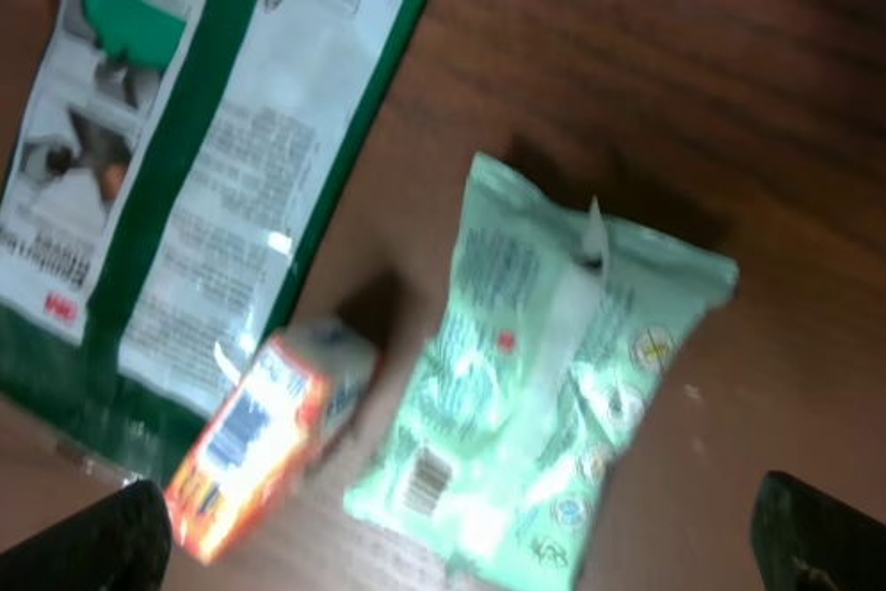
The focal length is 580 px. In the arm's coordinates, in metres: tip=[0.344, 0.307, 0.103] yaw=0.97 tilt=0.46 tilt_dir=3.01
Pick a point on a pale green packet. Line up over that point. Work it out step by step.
Pale green packet: at (545, 410)
Going straight down, the gripper lands at: (512, 426)
Offset right in the picture ~ 0.010 m
Offset up in the picture ~ 0.006 m
Picture right, in the arm's axes = (cos(yaw), sin(yaw)) = (cos(0.97), sin(0.97)) = (0.565, 0.825)
Picture up, in the arm's axes = (-sin(yaw), cos(yaw)) = (-0.825, 0.565)
Move = offset right * picture right + offset up * picture up = 0.010 * (0.565, 0.825) + 0.006 * (-0.825, 0.565) = (0.001, 0.012) m
New position = tip + move = (0.344, 0.307) + (0.001, 0.012) = (0.345, 0.319) m
Length of the move = sqrt(0.001**2 + 0.012**2) = 0.012 m
Already lined up (within 0.02 m)? 0.012 < 0.02, so yes
